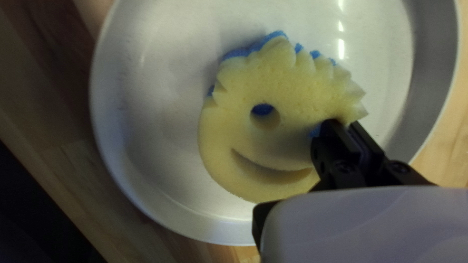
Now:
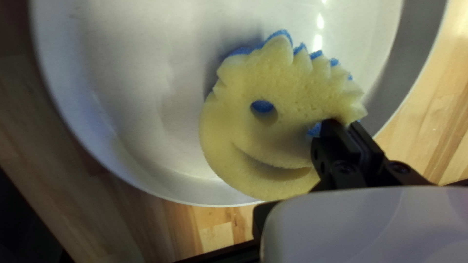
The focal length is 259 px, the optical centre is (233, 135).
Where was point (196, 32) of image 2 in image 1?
hidden
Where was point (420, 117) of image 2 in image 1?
[450, 143]
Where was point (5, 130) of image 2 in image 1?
[76, 195]
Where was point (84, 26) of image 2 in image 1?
[135, 113]
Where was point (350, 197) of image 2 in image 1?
on the gripper
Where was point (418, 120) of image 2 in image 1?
[449, 146]
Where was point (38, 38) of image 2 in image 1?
[103, 133]
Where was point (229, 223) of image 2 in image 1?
hidden
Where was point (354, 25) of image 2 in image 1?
[370, 76]
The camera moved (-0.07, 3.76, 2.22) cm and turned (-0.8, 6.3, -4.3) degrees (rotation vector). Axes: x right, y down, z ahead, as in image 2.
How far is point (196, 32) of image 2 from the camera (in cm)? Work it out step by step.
In image 1: hidden, so can't triangulate
Estimated depth: about 16.1 cm
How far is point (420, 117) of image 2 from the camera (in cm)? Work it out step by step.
In image 1: (450, 143)
Lens distortion: small
Corrected for the turn = (450, 143) rotated by (0.8, -6.3, 4.3) degrees = (404, 153)
Parallax in y = 153 - 117 = 36 px
Pixels from centre = 153 - 135 = 18 px
Depth = (focal length * move down - pixels from centre * move ahead) / parallax = (259 * 3.76 - 18 * 2.22) / 36 = (973.84 - 39.96) / 36 = 933.88 / 36 = 25.9 cm
